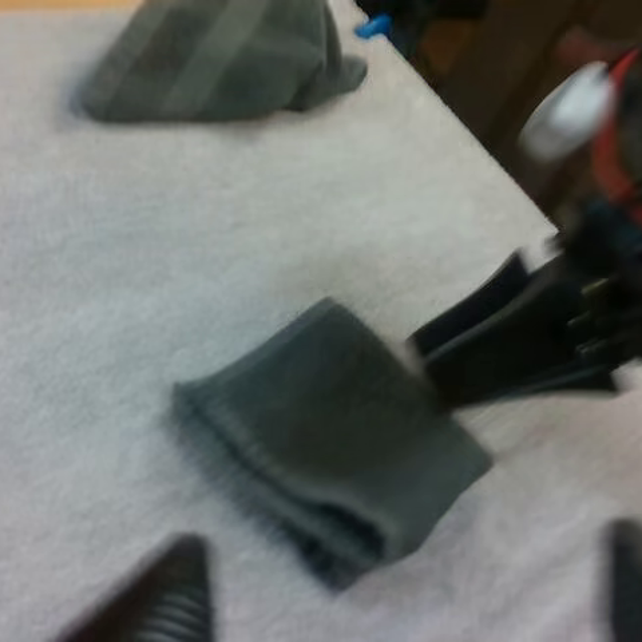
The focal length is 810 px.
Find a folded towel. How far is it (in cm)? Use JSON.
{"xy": [340, 443], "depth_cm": 44.1}
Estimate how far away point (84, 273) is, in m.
0.442
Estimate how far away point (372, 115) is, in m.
0.662
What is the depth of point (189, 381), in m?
0.433
